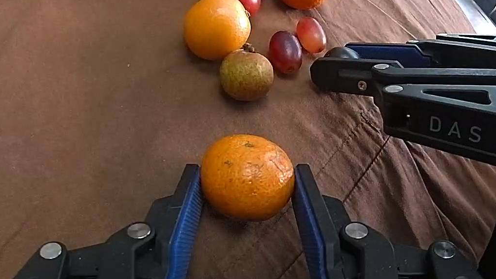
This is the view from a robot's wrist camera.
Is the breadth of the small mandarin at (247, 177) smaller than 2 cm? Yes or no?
no
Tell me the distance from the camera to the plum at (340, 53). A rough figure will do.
16 cm
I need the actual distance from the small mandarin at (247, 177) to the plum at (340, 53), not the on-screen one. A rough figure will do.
9 cm
